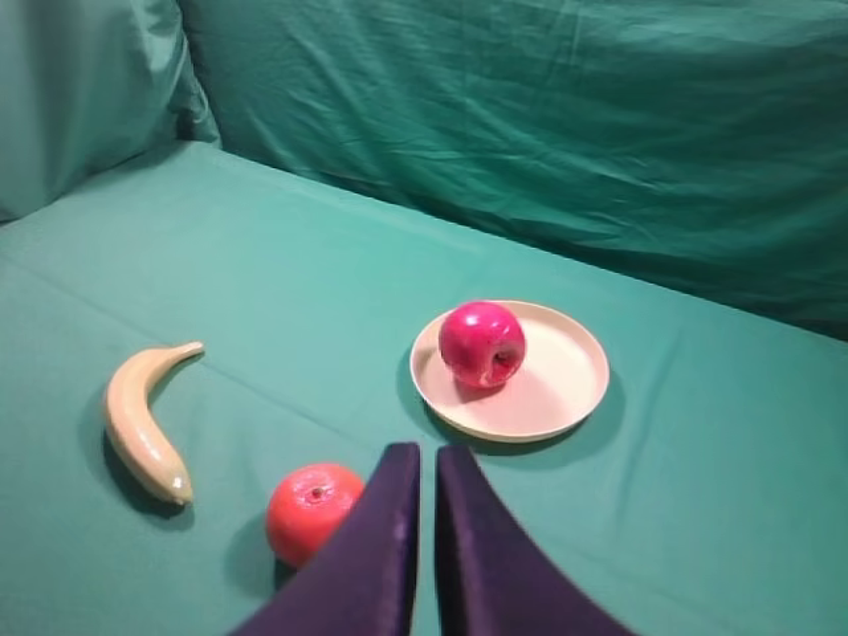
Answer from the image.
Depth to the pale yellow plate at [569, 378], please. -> 0.628 m
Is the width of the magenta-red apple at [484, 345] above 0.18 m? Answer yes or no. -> No
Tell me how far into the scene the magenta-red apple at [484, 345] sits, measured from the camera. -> 0.571 m
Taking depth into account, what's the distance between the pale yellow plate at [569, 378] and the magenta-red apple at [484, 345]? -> 0.109 m
